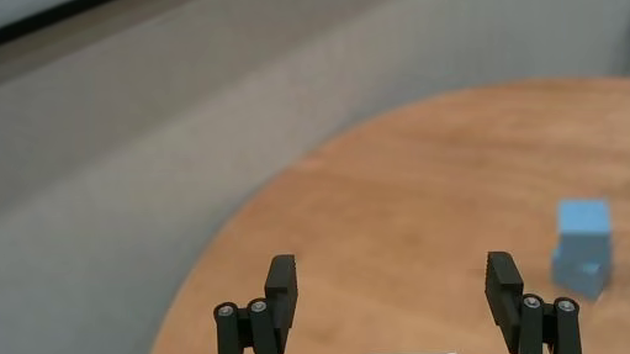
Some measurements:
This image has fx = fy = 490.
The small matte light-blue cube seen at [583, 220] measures 2.9 cm across.
